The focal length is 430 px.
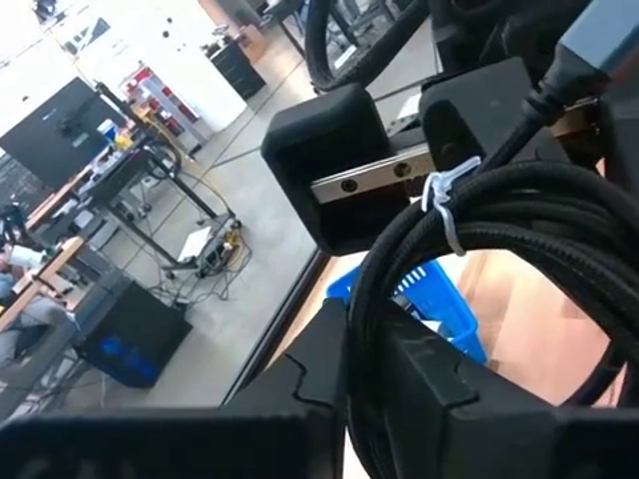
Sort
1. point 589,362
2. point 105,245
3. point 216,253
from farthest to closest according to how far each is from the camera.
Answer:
1. point 105,245
2. point 216,253
3. point 589,362

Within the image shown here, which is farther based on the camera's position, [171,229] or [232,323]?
[171,229]

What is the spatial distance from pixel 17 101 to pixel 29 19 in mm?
790

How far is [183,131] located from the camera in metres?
4.815

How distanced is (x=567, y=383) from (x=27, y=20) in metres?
5.030

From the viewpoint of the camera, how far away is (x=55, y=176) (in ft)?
9.373

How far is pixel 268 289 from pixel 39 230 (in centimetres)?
204.8

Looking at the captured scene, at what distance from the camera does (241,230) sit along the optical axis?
11.046ft

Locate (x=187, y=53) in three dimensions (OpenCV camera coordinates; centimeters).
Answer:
(-148.6, -208.4, 483.9)

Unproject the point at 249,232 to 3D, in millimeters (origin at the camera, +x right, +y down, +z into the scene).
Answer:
(-525, -55, 3250)

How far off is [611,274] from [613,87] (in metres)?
0.051

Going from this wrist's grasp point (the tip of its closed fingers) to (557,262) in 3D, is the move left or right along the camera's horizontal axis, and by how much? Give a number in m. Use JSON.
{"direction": "right", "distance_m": 0.038}

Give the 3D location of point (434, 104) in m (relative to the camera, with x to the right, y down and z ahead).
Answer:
(0.032, -0.038, 0.120)

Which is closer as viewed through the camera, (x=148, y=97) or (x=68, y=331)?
(x=68, y=331)

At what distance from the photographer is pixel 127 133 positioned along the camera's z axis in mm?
2942

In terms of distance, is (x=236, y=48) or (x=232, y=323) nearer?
(x=232, y=323)

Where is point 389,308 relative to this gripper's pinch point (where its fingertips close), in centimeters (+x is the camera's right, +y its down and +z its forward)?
(0.6, -0.4, -0.9)

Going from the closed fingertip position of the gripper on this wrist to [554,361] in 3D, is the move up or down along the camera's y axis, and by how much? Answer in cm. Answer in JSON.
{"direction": "down", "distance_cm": 6.8}

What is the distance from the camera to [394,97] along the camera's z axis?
320.9 cm

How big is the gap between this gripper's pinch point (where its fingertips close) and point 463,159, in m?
0.057

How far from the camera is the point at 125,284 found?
2522 mm

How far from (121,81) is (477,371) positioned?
17.030ft

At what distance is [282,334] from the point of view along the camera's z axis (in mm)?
547

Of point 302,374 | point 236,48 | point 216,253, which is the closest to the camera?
point 302,374

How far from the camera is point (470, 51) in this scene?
0.471 feet

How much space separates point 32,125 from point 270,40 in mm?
3570

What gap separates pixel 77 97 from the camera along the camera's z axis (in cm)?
279.4
